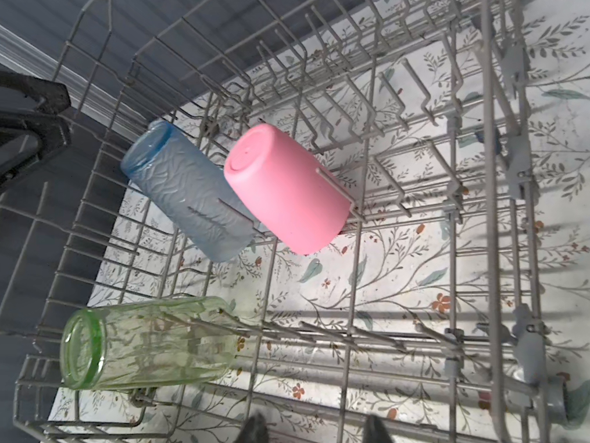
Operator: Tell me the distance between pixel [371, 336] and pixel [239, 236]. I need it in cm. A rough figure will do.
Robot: 20 centimeters.
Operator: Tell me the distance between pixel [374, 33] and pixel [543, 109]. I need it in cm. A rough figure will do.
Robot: 26 centimeters.
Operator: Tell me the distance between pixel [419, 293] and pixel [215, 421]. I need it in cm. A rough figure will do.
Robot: 27 centimeters.
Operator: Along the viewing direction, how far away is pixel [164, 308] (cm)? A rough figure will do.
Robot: 37 centimeters.
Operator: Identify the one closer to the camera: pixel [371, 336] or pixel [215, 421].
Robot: Pixel [371, 336].
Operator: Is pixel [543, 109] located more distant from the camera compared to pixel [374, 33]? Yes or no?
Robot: No.
